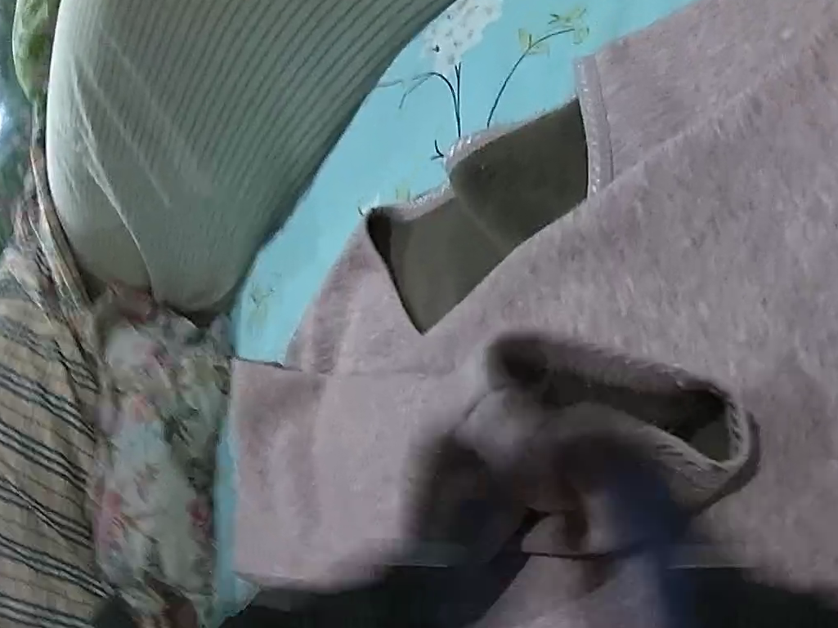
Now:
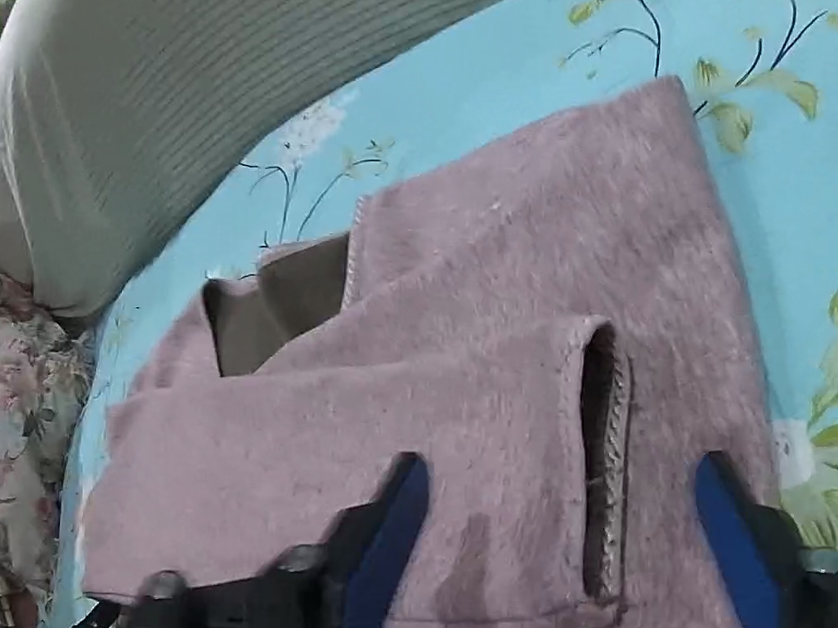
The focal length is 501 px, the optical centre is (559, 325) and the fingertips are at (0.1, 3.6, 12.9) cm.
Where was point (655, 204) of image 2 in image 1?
out of view
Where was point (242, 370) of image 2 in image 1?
[443, 303]
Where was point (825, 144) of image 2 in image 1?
out of view
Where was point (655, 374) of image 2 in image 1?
out of view
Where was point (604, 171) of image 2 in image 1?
out of view
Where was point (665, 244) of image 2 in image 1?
out of view
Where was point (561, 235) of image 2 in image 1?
out of view
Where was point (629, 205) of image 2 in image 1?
out of view
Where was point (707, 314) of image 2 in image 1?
out of view
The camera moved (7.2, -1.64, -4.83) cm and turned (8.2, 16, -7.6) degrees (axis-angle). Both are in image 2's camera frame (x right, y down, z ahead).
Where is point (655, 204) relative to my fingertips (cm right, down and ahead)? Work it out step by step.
In image 1: out of view, so can't triangulate
Depth by eye ≈ 15.6 cm
Right of the camera ≈ 3.1 cm
Down from the camera ≈ -3.9 cm
From the fingertips = (right, down, depth) - fingertips = (3.1, -3.9, 15.6) - (0.1, 3.6, 12.9) = (3.0, -7.5, 2.7) cm
Between the fingers? no
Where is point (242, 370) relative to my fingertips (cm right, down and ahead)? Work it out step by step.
In image 1: (443, 303)
Lens distortion: too large to triangulate
Depth by eye ≈ 25.2 cm
Right of the camera ≈ -18.7 cm
Down from the camera ≈ 2.6 cm
From the fingertips = (right, down, depth) - fingertips = (-18.7, 2.6, 25.2) - (0.1, 3.6, 12.9) = (-18.8, -1.0, 12.3) cm
Between the fingers? no
